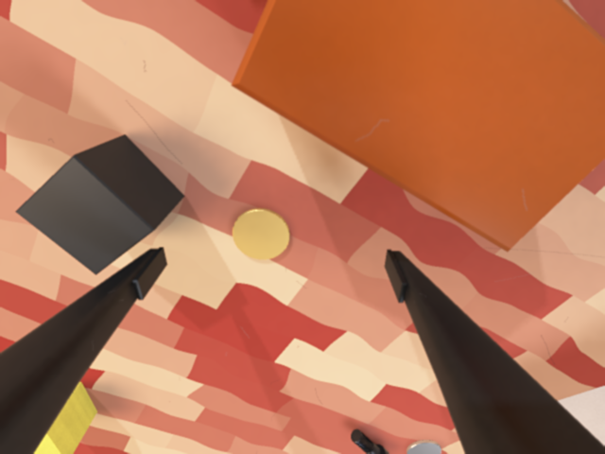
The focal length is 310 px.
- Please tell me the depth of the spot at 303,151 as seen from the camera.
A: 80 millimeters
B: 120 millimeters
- B
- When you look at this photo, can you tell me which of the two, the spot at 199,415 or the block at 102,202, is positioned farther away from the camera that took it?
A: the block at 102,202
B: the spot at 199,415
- B
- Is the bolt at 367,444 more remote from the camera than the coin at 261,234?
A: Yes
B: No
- A
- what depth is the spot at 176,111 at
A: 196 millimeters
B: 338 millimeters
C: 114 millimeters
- C
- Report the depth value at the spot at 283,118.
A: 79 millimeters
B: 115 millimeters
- B
